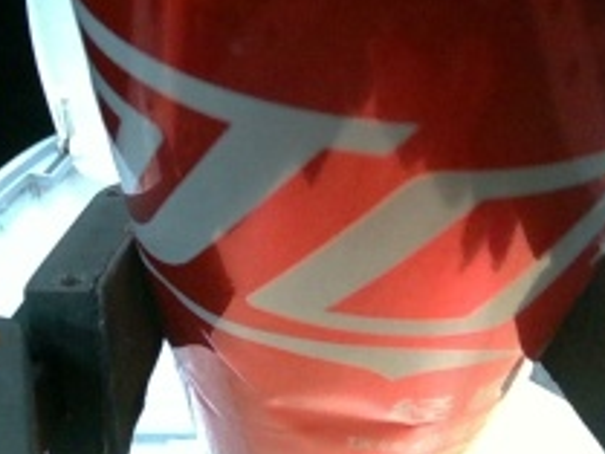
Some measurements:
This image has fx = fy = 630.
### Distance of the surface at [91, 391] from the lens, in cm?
7.4 centimeters, roughly.

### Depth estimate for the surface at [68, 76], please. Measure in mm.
313 millimeters or so.

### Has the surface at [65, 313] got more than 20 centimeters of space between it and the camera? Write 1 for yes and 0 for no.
0

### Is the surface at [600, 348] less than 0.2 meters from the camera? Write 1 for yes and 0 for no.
1

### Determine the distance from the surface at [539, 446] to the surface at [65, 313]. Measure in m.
About 0.490 meters.

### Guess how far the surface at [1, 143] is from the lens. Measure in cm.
Its depth is about 119.6 centimeters.

